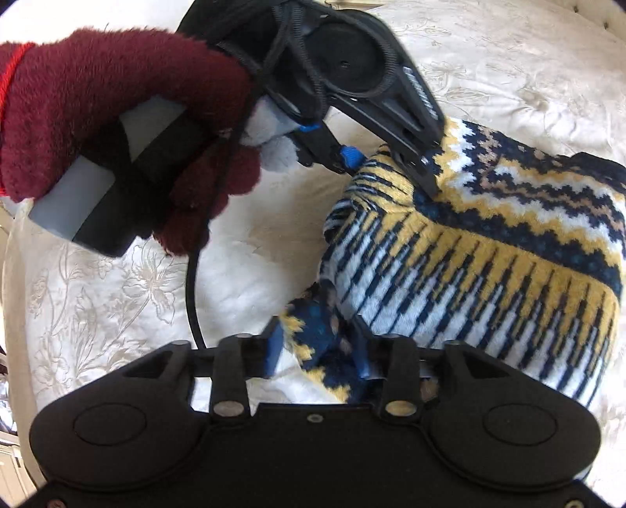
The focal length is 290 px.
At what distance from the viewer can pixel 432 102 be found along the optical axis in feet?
0.429

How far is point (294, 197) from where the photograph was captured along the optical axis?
0.823 feet

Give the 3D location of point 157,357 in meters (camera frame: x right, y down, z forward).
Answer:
(-0.050, 0.031, 0.077)

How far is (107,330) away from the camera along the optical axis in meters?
0.194

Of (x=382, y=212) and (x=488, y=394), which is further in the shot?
(x=382, y=212)

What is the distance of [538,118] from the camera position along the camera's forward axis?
0.273 meters

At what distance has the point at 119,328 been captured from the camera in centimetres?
19.6

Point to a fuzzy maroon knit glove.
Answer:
(98, 78)

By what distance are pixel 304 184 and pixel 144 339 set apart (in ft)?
0.623

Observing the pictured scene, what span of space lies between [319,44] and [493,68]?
464 millimetres

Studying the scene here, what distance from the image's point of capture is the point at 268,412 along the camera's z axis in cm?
5.6

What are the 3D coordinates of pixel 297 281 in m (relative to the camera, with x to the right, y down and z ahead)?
(-0.014, 0.018, 0.212)

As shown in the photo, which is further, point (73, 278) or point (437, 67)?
point (437, 67)

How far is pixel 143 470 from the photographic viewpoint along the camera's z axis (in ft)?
0.106

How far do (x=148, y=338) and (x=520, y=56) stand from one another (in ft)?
2.619

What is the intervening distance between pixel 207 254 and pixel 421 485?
9.02 inches

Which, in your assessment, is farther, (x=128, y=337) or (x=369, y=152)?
(x=369, y=152)

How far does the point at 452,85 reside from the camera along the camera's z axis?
32.6 centimetres
